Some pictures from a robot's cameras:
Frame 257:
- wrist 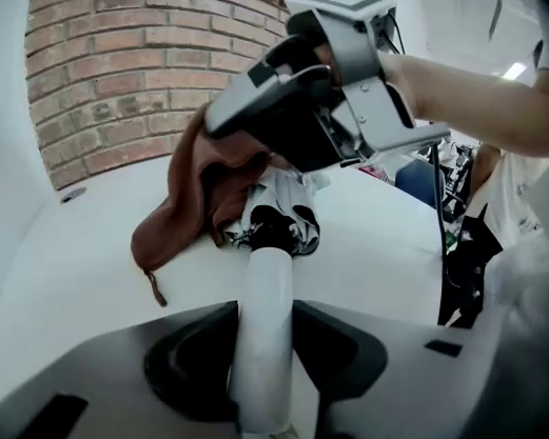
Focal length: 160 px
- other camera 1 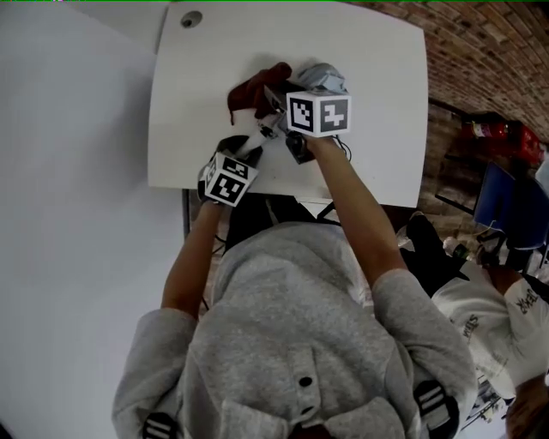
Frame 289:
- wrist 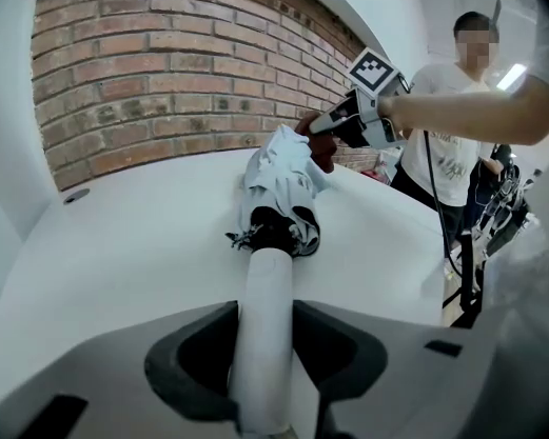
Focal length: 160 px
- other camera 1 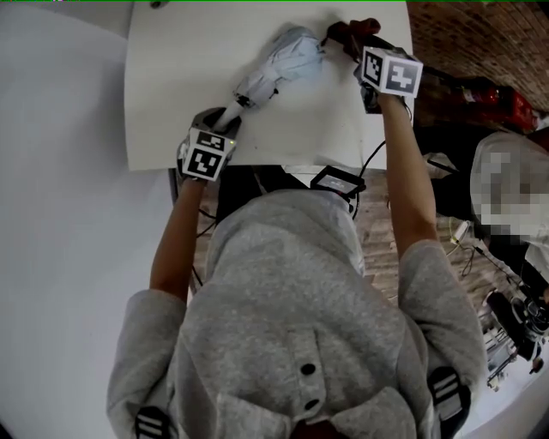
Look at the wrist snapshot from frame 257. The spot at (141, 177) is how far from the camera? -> 27.8 cm
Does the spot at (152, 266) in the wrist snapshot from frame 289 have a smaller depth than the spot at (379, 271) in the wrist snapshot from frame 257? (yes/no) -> yes
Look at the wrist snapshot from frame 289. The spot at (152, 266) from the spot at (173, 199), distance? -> 13.7 cm
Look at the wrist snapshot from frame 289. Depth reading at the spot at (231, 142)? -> 51.3 cm
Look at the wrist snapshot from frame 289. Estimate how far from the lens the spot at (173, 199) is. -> 23.4 cm
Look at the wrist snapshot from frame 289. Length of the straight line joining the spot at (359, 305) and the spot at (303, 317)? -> 8.1 cm
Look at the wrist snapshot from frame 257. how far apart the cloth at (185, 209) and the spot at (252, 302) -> 11.4 cm
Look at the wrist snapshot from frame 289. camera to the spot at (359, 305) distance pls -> 12.9 cm
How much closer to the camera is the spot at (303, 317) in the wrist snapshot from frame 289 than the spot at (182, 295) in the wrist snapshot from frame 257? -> 3.6 cm
